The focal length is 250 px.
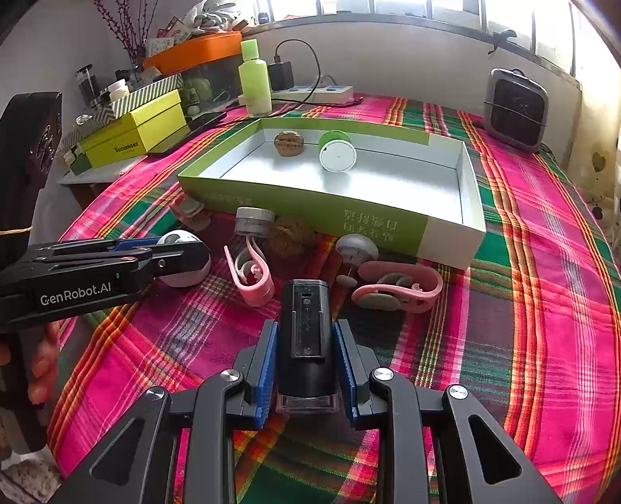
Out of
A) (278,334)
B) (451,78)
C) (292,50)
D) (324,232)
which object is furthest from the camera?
(292,50)

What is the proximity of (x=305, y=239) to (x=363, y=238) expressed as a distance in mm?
35

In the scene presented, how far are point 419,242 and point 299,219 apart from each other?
76mm

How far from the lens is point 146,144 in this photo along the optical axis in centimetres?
38.0

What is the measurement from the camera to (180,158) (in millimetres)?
320

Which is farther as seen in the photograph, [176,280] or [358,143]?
[358,143]

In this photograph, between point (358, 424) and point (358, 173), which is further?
point (358, 173)

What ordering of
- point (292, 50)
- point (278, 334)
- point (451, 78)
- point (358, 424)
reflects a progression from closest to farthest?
1. point (358, 424)
2. point (278, 334)
3. point (451, 78)
4. point (292, 50)

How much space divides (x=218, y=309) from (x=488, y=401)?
0.164 metres

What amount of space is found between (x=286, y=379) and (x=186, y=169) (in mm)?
196

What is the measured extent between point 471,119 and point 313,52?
417mm

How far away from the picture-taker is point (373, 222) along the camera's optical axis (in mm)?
148

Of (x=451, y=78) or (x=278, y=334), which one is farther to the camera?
(x=451, y=78)

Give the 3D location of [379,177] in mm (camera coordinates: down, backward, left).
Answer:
(-69, -219, -64)

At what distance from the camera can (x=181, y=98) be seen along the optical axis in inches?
20.73

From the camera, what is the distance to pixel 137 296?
0.085 m

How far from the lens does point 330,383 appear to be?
0.095m

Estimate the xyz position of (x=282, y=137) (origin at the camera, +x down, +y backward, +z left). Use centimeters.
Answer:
(-12.4, -25.0, 2.9)

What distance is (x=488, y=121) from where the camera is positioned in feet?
0.982

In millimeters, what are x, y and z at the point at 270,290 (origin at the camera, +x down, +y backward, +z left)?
(22, -141, 23)

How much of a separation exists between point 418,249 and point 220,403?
0.449ft

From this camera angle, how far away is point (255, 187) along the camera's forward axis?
16.7 centimetres

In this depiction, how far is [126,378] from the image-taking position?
4.35 inches
